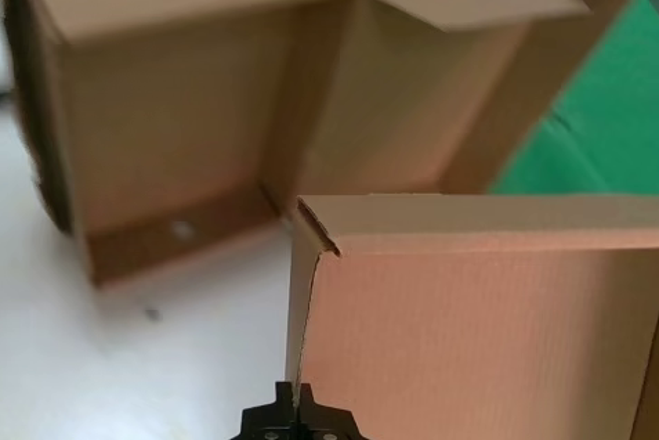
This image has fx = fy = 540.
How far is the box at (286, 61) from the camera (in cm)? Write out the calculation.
True size ≈ 40.3 cm
Edges: (19, 108), (625, 2)
Size in pixels = √((625 - 19)² + (108 - 2)²) = 615 px
Depth = focal length × true size / size in pixels = 540 × 40.3 / 615 = 35.4 cm
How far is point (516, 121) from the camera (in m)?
0.468
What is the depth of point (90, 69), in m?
0.309
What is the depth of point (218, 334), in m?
0.429
